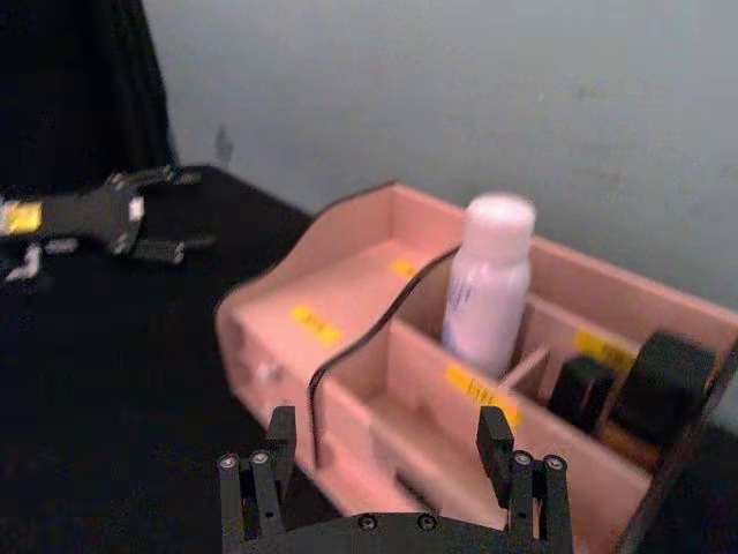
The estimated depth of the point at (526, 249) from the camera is 23.8 cm.
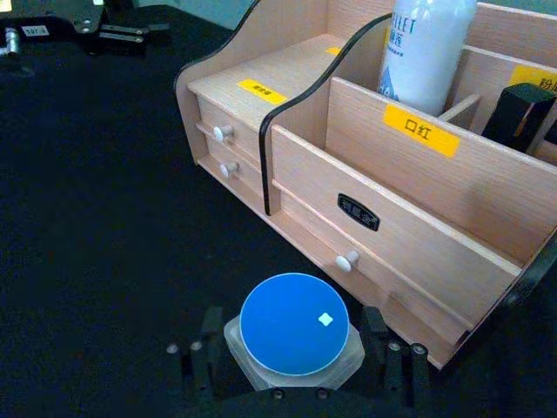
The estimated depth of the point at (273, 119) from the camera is 22.6 cm.
